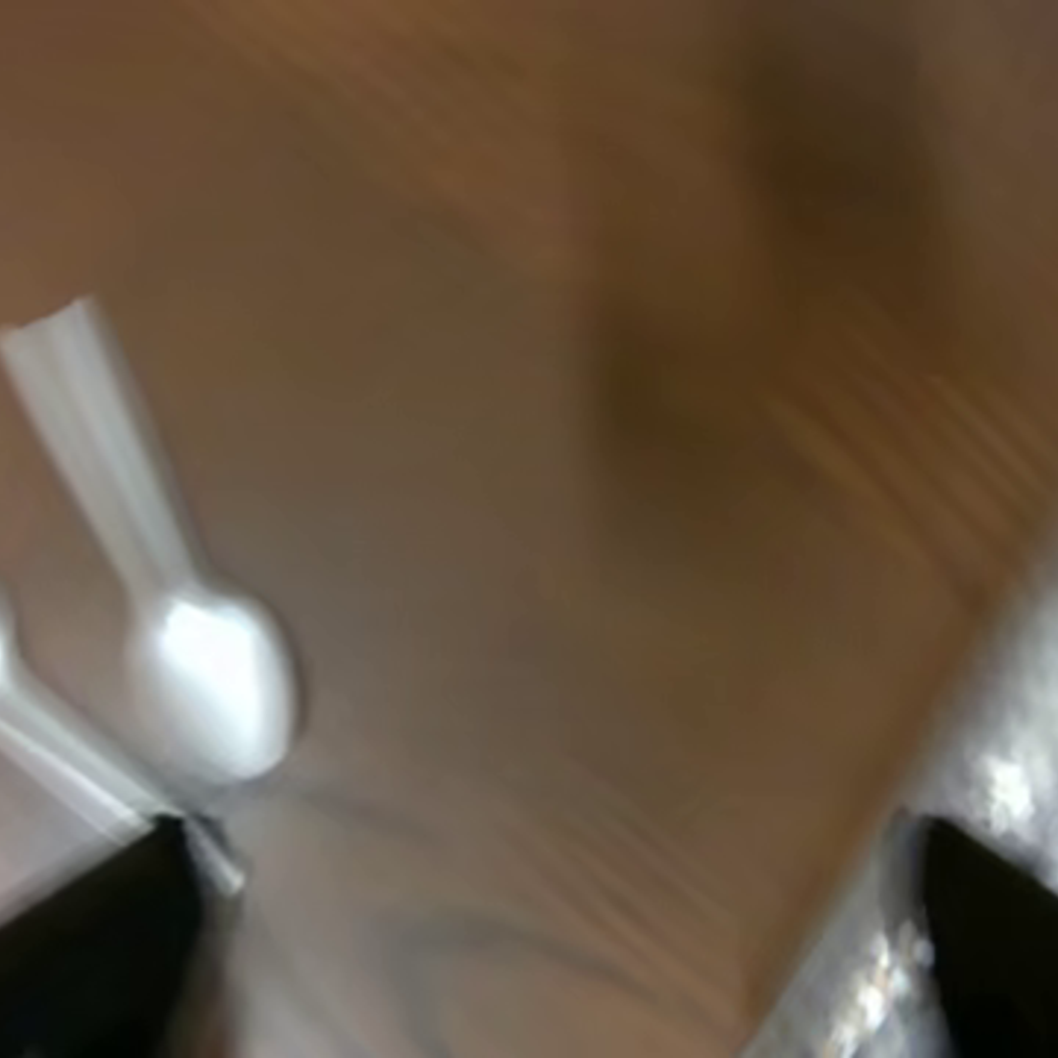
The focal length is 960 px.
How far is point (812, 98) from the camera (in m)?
0.35
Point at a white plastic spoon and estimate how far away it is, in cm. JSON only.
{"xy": [210, 662], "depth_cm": 32.2}
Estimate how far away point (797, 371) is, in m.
0.35
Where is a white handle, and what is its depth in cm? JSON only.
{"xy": [60, 354], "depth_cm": 32.1}
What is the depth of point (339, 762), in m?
0.33
